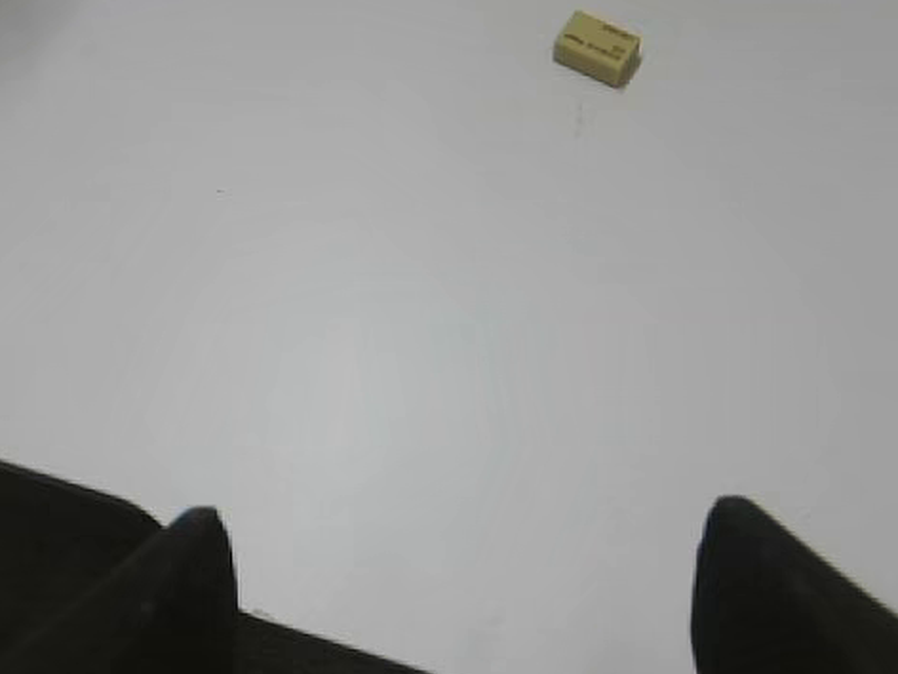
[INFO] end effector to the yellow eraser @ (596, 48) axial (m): 0.316
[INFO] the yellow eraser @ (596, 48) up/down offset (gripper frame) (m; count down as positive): -0.037
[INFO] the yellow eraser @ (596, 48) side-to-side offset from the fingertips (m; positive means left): -0.059
